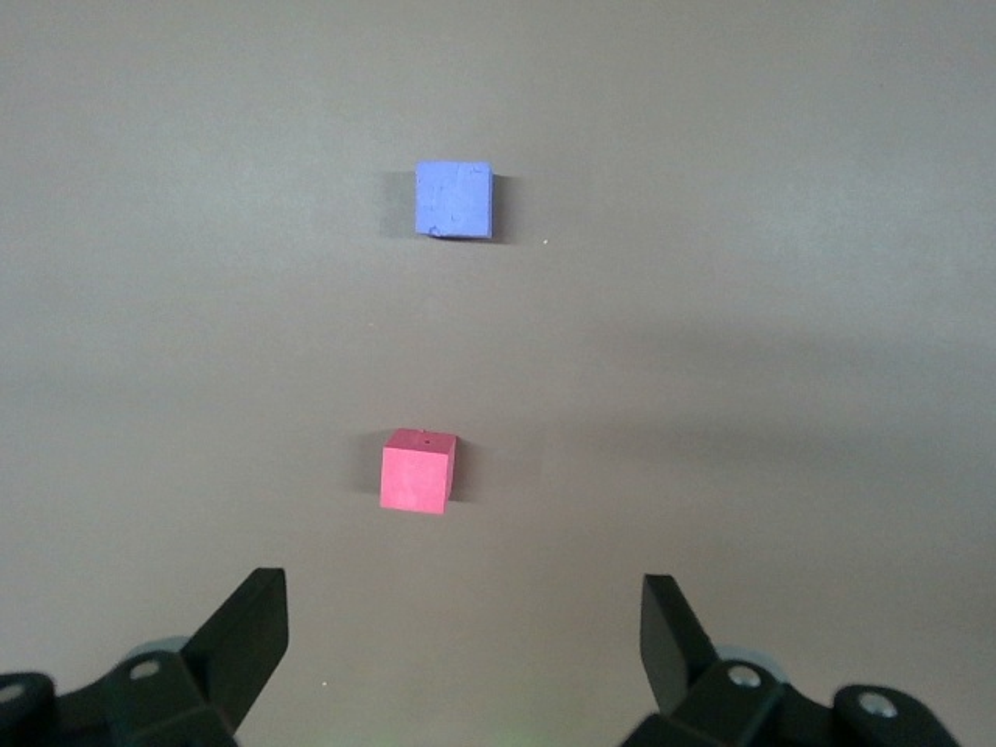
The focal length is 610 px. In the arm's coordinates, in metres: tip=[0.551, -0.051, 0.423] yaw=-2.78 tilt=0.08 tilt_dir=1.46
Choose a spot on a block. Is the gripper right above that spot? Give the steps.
Block: pixel (455, 190)
Spot straight below the gripper: (507, 375)
Gap right in the picture ≈ -0.039 m
Gap up in the picture ≈ 0.165 m
Picture right, in the arm's axes = (cos(yaw), sin(yaw)) = (cos(-2.78), sin(-2.78)) = (-0.935, -0.354)
Picture up, in the arm's axes = (-sin(yaw), cos(yaw)) = (0.354, -0.935)
Move = gap right × picture right + gap up × picture up = -0.039 × (-0.935, -0.354) + 0.165 × (0.354, -0.935) = (0.095, -0.140) m
Goal = tip + move = (0.551, -0.051) + (0.095, -0.140) = (0.646, -0.191) m
Distance to move = √(0.095² + (-0.140)²) = 0.169 m
Lined up (within 0.02 m)? 0.169 ≥ 0.02, so no
